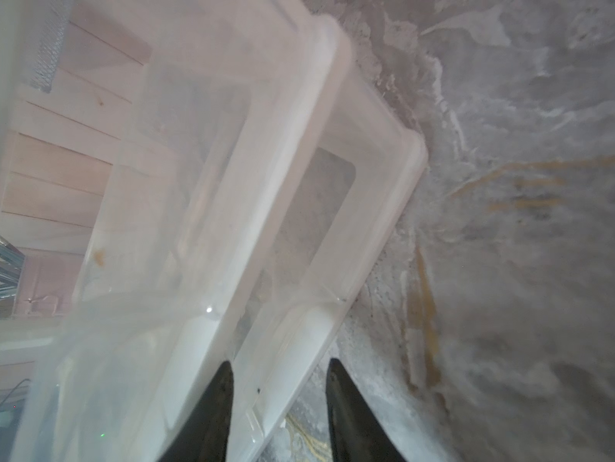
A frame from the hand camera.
Operator: does point (510, 437) exceed 7.6 in in distance from the camera
Robot: nope
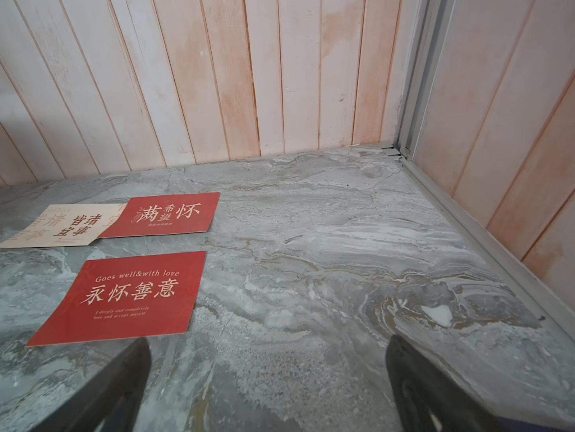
Operator: does point (219, 157) exceed 45 in in distance from the camera
Robot: nope
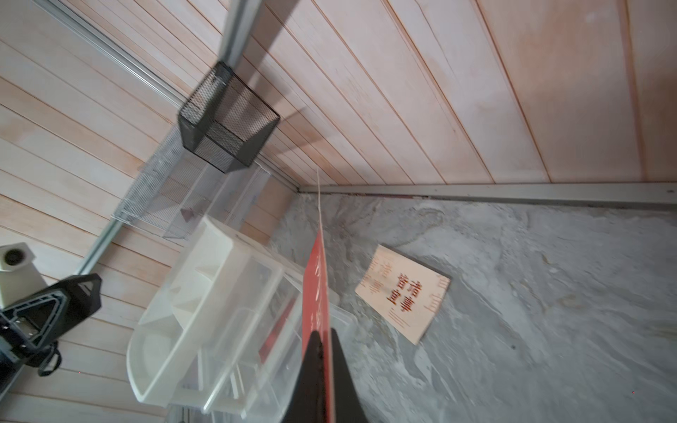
Operator: does point (51, 156) exceed 60 in in distance from the camera
Robot: nope
